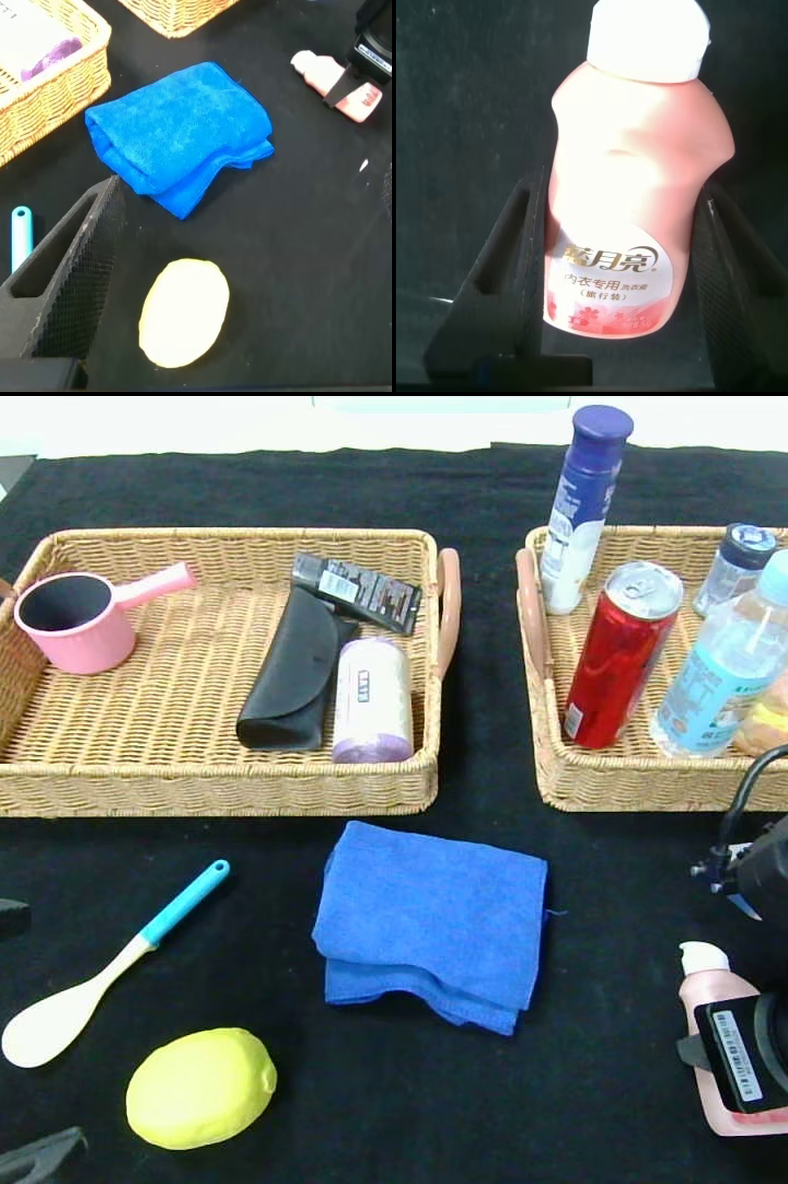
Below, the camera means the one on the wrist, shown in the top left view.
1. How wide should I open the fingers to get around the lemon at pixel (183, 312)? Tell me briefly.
Somewhere near 59 mm.
